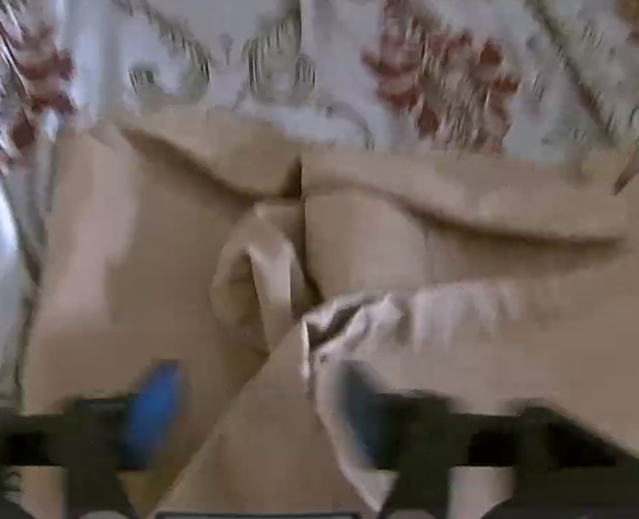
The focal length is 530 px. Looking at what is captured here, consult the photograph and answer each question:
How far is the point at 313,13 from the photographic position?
42.4cm

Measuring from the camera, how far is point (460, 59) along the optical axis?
0.45 m

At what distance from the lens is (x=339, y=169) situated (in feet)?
0.94

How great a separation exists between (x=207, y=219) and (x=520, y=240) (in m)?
0.18

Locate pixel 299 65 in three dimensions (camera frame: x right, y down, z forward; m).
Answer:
(-0.013, -0.152, 0.394)

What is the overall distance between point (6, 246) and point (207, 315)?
110 mm

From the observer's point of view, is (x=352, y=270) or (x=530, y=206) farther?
(x=530, y=206)

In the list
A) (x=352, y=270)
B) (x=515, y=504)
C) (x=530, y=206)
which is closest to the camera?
(x=515, y=504)

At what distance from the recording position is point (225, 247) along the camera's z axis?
10.27 inches

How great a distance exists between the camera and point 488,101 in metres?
0.44

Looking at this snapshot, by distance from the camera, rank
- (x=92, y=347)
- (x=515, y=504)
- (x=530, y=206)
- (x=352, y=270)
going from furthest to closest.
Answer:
1. (x=530, y=206)
2. (x=352, y=270)
3. (x=92, y=347)
4. (x=515, y=504)

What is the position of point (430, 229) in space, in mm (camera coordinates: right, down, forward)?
(62, -17, 291)

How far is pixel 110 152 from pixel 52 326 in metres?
0.11

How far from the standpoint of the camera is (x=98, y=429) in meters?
0.08

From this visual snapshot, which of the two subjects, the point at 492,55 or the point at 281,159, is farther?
the point at 492,55

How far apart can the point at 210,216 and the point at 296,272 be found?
60mm

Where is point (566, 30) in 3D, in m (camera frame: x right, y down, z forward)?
(0.278, -0.246, 0.493)

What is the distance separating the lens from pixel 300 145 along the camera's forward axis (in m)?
0.30

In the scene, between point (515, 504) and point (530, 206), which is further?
point (530, 206)

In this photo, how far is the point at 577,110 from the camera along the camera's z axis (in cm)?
48.6

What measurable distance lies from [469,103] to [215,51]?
0.717 feet

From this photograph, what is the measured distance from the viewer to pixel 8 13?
0.28m

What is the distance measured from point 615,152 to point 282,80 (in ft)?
1.02
